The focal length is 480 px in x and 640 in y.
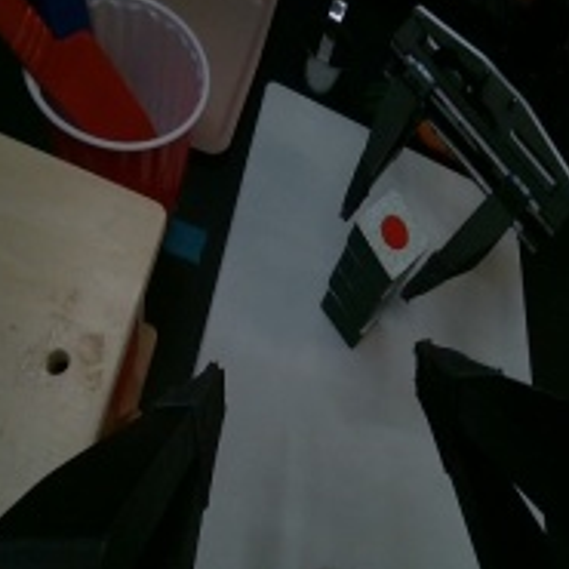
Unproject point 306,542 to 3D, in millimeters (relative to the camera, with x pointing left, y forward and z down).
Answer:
(-14, 300, 122)

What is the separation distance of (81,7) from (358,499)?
28.2 cm

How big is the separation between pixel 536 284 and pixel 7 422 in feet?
1.468

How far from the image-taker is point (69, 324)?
0.207 m

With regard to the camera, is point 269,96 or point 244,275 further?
point 269,96

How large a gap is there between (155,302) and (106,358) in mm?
139

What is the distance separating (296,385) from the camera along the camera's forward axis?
0.343 meters

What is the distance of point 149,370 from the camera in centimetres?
32.2

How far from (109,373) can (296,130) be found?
0.961ft

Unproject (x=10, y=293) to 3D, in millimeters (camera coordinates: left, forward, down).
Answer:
(114, 206, 3)

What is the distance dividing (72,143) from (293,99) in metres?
0.253

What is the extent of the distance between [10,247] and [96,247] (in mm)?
34

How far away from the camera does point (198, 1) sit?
49.1cm

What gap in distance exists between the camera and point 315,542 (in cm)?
30.1

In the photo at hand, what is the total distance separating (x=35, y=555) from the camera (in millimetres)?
71

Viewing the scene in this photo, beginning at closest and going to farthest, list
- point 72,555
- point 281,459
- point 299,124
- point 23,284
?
1. point 72,555
2. point 23,284
3. point 281,459
4. point 299,124

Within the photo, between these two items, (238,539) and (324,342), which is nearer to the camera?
(238,539)

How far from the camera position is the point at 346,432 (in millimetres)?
338

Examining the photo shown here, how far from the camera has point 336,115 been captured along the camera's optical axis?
472 mm

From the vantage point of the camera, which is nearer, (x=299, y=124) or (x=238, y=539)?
(x=238, y=539)

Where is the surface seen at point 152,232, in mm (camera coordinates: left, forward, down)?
(63, 235, -19)

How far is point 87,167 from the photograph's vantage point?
263 mm

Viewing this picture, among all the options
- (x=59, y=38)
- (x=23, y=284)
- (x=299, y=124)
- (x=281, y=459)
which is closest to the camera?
(x=23, y=284)
